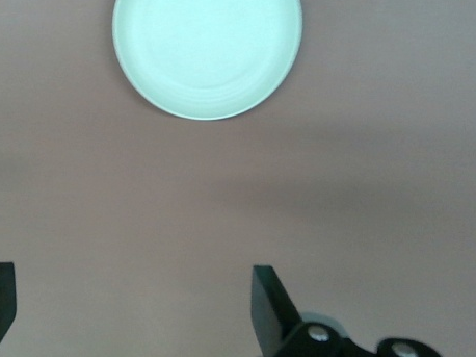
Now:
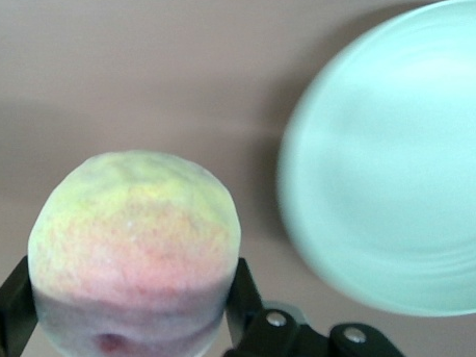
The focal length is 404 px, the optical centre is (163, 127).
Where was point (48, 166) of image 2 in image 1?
out of view
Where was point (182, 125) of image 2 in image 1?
[58, 22]
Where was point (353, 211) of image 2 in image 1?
[161, 65]
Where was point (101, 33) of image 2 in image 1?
out of view
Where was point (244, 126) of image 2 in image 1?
[93, 19]
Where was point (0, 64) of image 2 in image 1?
out of view
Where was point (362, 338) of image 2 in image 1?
on the gripper
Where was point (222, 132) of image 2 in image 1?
[81, 24]
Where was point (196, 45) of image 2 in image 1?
out of view
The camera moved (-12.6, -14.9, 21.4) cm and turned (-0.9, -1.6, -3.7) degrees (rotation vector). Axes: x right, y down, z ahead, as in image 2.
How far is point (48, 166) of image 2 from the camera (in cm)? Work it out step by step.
In image 1: out of view, so can't triangulate
Depth ~ 31.7 cm
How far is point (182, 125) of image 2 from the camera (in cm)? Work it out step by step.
In image 1: (58, 22)
Lens distortion: small
With the camera's turn undone = (58, 22) rotated by (0.9, 1.6, 3.7) degrees = (77, 10)
Parallax in y = 10 - 125 = -115 px
Pixels from centre = 10 - 127 = -117 px
Depth = (focal length * move down - pixels from centre * move ahead) / parallax = (404 * (-14.9) - (-117) * 21.4) / (-115) = (-6019.6 - (-2503.8)) / (-115) = -3515.8 / (-115) = 30.6 cm
